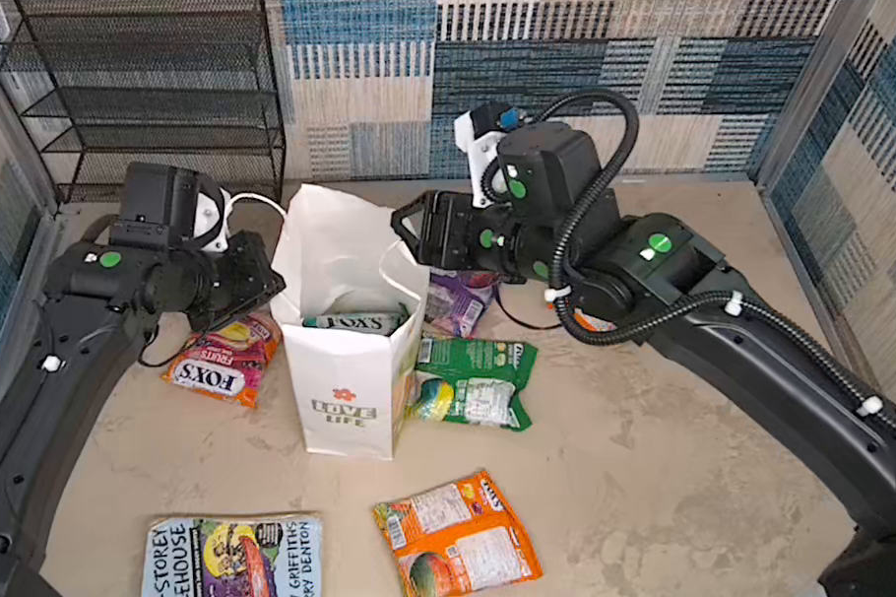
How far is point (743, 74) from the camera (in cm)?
114.3
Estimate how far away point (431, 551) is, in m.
0.83
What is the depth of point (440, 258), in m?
0.63
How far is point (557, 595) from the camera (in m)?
0.83
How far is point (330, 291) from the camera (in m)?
1.02
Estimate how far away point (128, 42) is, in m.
1.06
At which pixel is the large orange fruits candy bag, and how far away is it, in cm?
(457, 537), 84.1 cm
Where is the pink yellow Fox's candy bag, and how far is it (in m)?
(231, 359), 0.981 m
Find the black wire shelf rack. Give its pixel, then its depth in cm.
(107, 76), 110.5 cm
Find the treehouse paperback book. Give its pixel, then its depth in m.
(207, 581), 0.813 m
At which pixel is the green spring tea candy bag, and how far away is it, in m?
(467, 381), 0.972 m
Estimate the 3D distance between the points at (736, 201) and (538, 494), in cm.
64.8
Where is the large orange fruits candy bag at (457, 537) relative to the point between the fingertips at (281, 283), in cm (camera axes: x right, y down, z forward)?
19.4, 28.7, 3.5
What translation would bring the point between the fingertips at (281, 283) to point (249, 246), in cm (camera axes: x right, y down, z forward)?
-1.6, -3.8, -10.1
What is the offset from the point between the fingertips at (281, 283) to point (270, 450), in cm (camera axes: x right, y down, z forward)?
-3.2, 21.6, 13.6
